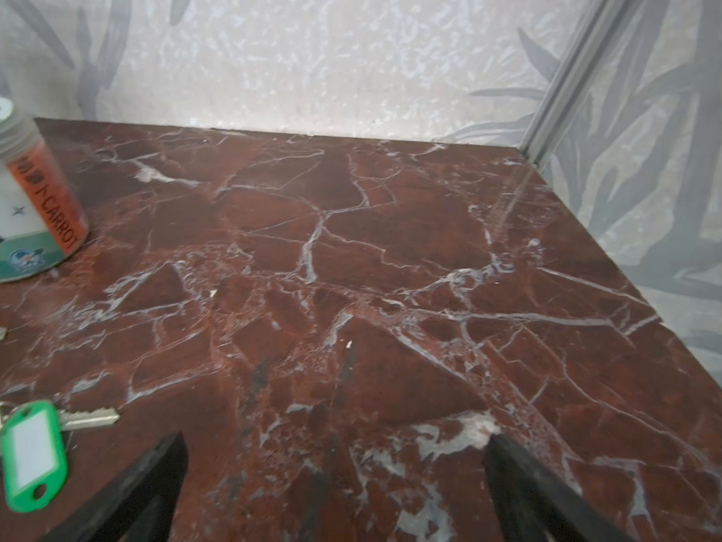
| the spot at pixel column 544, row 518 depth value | 7.3 cm |
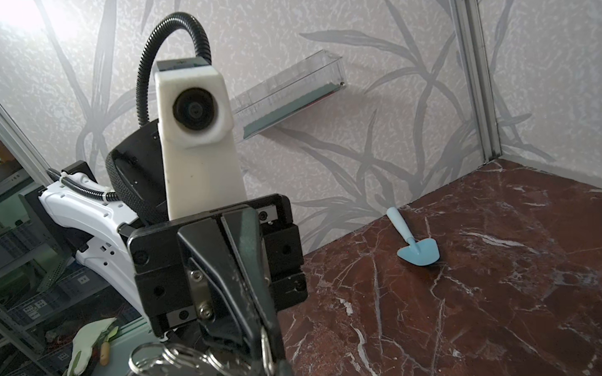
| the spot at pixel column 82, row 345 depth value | 71.8 cm |
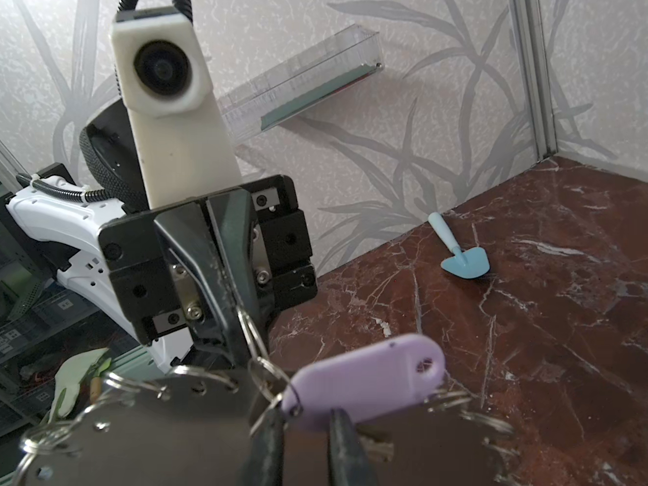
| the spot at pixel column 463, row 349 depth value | 47.0 cm |
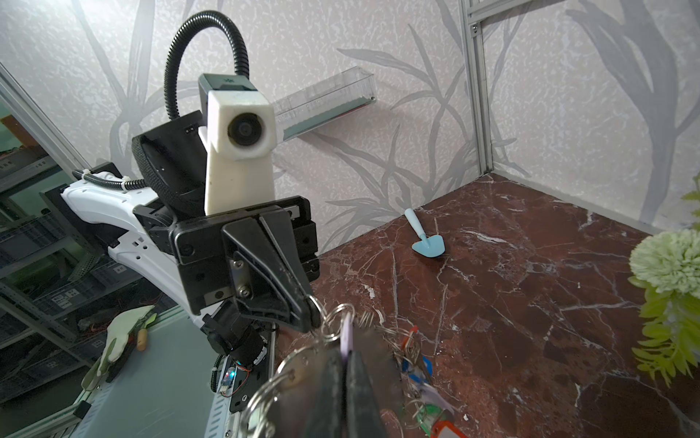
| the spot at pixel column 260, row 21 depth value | 56.4 cm |
